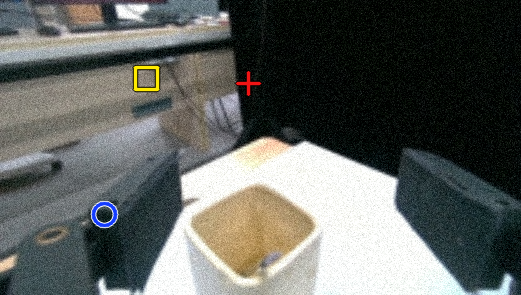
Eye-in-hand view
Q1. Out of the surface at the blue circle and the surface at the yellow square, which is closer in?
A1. The surface at the blue circle.

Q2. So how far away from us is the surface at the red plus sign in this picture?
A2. 134.8 cm.

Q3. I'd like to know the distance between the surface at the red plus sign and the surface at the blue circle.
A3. 132.8 cm.

